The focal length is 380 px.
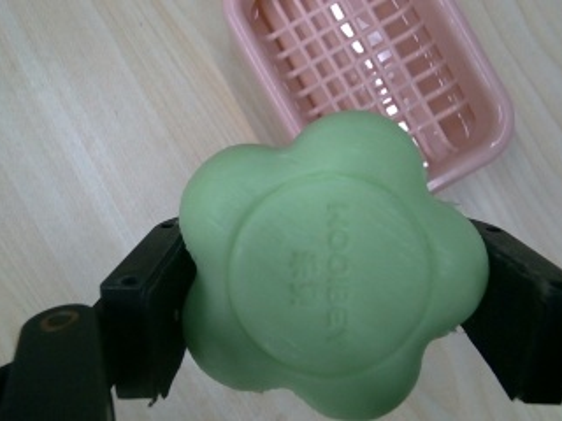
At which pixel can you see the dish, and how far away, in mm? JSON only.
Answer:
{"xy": [406, 79], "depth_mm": 171}

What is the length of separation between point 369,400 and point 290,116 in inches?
4.49

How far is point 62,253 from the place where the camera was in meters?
0.194

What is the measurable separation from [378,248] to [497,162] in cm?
14.8

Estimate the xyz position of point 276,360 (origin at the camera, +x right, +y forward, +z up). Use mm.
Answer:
(-1, 72, -28)

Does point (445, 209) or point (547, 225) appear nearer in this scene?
point (445, 209)

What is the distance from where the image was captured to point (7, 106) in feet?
0.642

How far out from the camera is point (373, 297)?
6.9 cm

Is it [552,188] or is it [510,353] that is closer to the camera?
[510,353]

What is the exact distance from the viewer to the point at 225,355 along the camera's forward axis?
0.248ft

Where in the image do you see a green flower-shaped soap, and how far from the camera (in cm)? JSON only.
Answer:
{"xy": [331, 264], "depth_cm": 6.8}

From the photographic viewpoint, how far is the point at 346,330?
70 mm

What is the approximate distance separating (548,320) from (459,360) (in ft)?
0.455

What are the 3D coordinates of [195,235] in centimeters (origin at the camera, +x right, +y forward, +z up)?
(-1.6, 7.3, -0.5)

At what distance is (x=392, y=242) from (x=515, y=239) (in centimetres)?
3.5

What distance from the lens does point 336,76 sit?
172 mm

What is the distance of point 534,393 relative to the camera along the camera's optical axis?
0.226ft

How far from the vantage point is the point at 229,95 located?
19.0 centimetres

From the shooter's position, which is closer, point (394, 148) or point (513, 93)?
point (394, 148)
